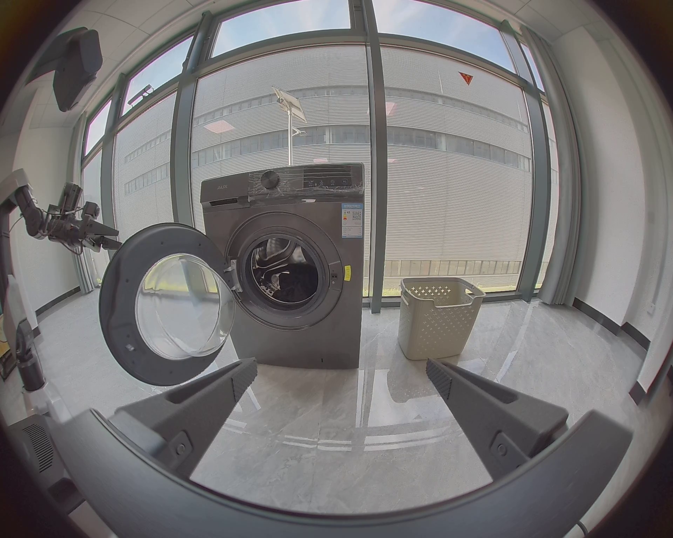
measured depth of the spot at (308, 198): 53.6cm.
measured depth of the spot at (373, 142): 95.1cm.
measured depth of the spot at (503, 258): 120.5cm.
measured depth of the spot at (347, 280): 62.1cm.
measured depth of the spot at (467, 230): 114.7cm.
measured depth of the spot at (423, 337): 74.0cm.
